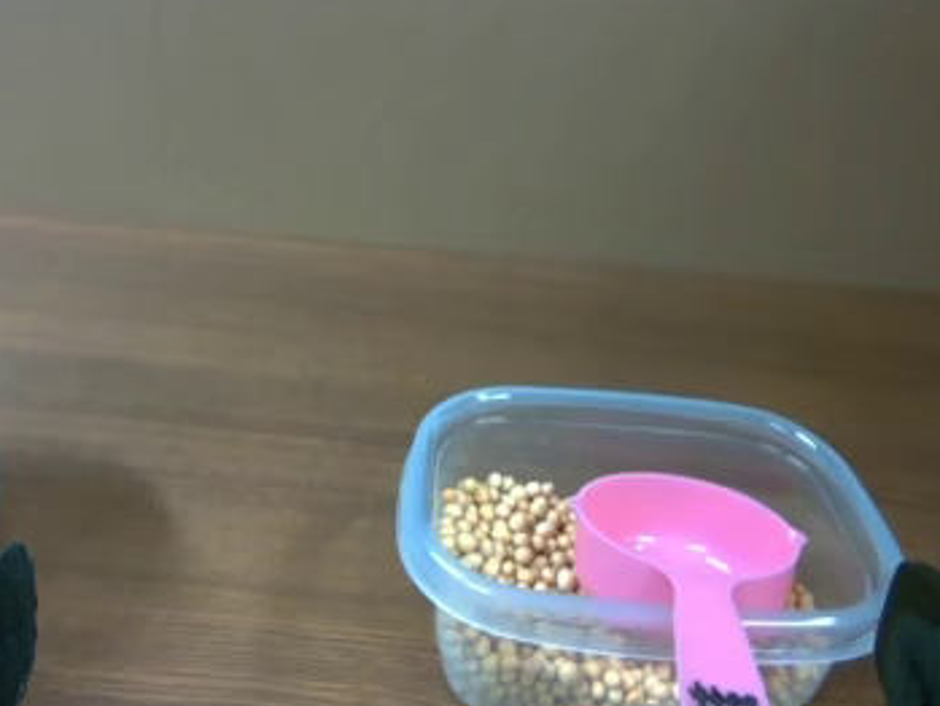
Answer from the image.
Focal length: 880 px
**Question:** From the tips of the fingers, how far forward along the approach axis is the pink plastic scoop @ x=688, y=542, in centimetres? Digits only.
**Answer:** 17.6

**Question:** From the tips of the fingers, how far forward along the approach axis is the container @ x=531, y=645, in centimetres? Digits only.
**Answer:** 12.4

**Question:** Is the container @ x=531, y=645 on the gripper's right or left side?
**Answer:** right

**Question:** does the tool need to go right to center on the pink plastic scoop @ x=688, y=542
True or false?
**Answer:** true

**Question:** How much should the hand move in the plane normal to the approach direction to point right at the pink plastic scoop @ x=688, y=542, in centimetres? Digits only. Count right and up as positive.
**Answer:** 8.1, -14.6

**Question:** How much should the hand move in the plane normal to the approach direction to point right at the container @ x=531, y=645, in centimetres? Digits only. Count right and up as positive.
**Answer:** 2.1, -14.0

